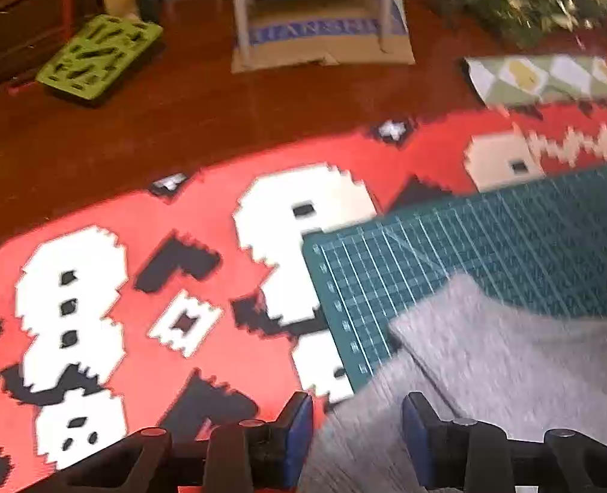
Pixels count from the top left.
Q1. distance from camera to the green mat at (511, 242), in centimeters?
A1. Depth: 20.8 centimeters.

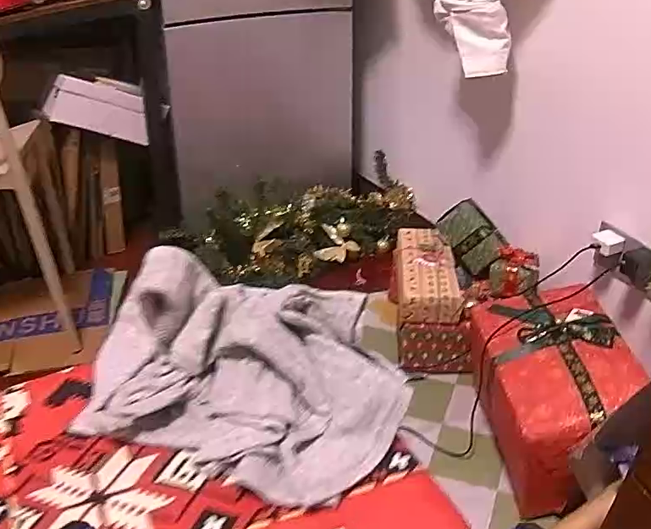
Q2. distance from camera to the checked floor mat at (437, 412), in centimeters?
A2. Depth: 118.4 centimeters.

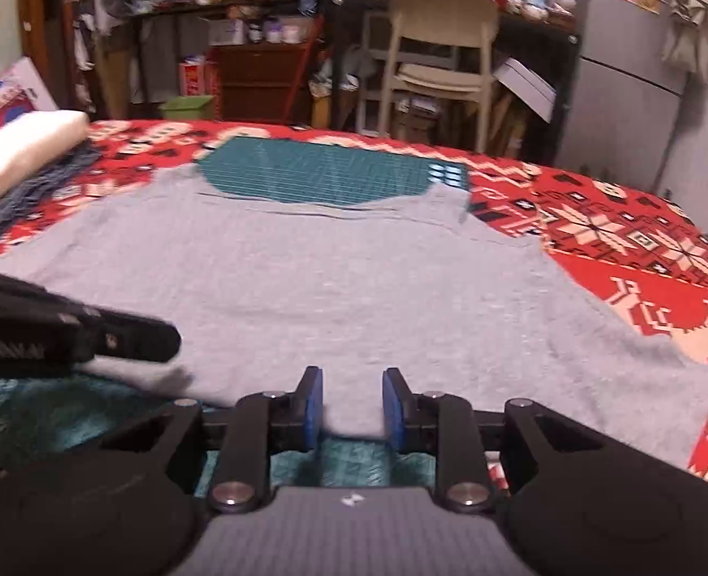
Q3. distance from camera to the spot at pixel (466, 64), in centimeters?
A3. Depth: 159.7 centimeters.

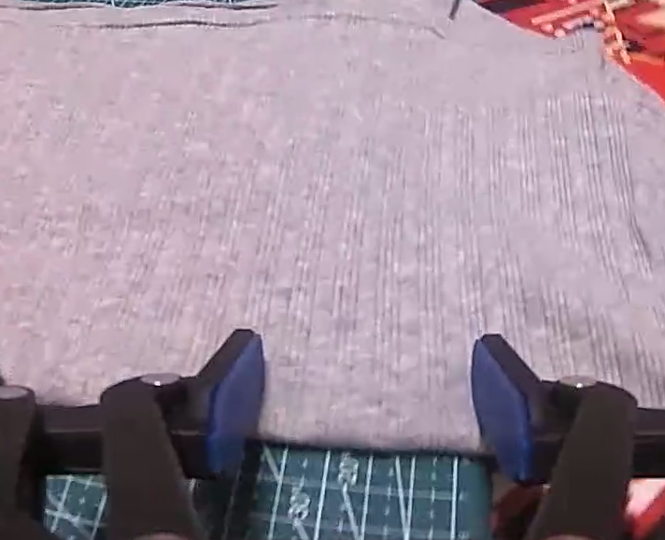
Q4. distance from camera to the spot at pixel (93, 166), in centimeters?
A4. Depth: 21.6 centimeters.

